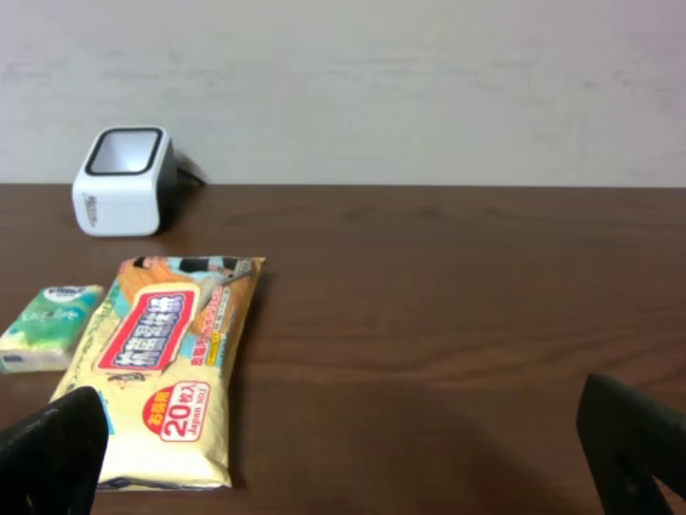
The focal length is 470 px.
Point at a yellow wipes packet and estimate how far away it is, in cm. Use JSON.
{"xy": [155, 356], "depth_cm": 28.5}
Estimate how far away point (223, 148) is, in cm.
59.0
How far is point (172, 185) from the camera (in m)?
0.538
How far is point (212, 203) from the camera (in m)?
0.566
